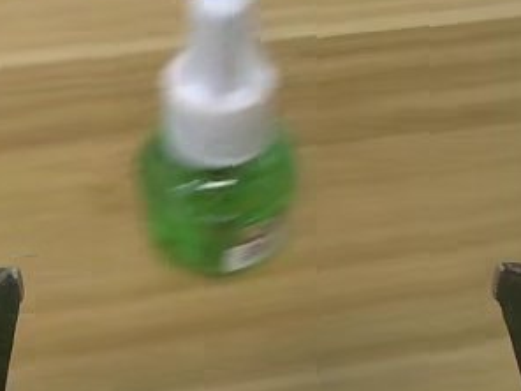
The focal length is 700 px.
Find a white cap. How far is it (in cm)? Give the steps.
Pixel: (217, 87)
Edge pixels: (162, 73), (275, 73)
Span in the image = 275 − 162 = 113 px
Actual span ≈ 2.7 cm
Distance from the camera = focal length × actual span / span in the image = 700 × 2.7 / 113 = 16.7 cm
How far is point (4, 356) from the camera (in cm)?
9.1
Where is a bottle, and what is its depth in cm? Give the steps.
Pixel: (217, 159)
Edge pixels: (147, 140), (277, 118)
Span in the image = √((277 − 147)² + (140 − 118)²) = 132 px
Actual span ≈ 3.4 cm
Distance from the camera = focal length × actual span / span in the image = 700 × 3.4 / 132 = 18.0 cm
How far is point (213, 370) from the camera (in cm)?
17.1
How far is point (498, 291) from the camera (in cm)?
10.1
